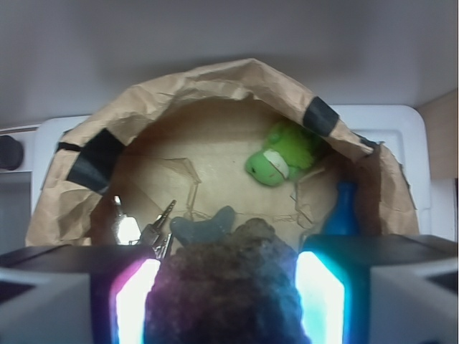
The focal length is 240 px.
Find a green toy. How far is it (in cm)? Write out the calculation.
Pixel: (290, 150)
Opposite edges: (265, 141), (303, 170)
Size in pixels = √((303 − 265)² + (170 − 141)²) = 48 px
Physical size ≈ 4.3 cm
Distance = focal length × physical size ÷ size in pixels = 240 × 4.3 ÷ 48 = 21.5 cm
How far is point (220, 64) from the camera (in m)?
0.14
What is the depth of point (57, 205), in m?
0.14
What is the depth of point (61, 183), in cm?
13.4
